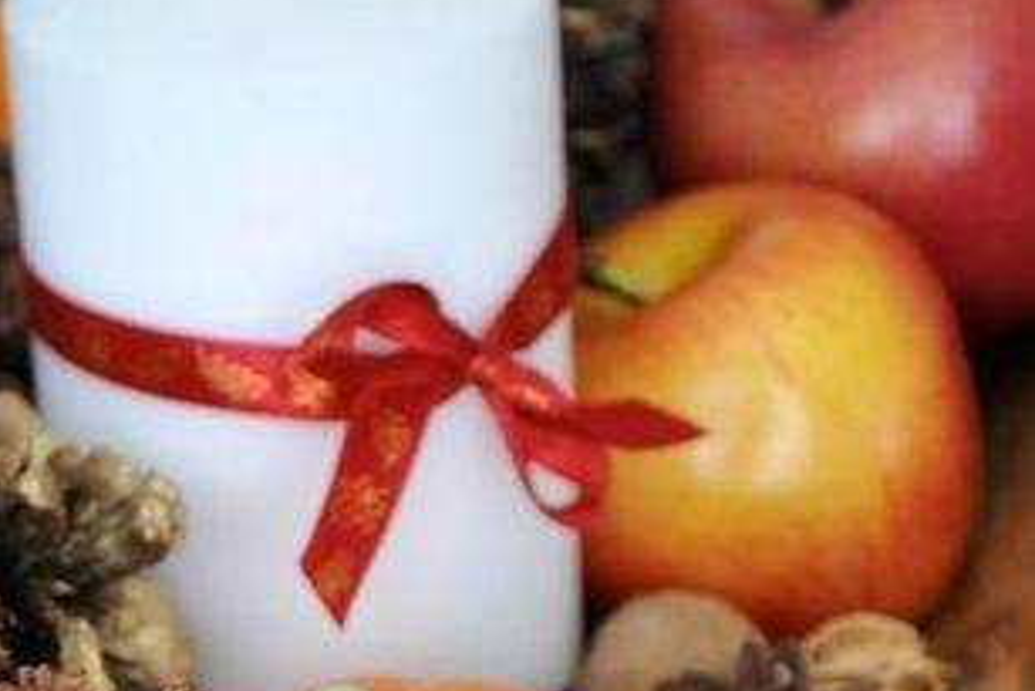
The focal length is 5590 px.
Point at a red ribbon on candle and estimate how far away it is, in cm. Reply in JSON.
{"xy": [382, 396], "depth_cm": 75.3}
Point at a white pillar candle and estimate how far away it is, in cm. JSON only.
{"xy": [281, 210], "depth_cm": 74.3}
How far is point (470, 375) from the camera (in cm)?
75.8
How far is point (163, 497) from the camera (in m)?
0.744
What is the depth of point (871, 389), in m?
0.819
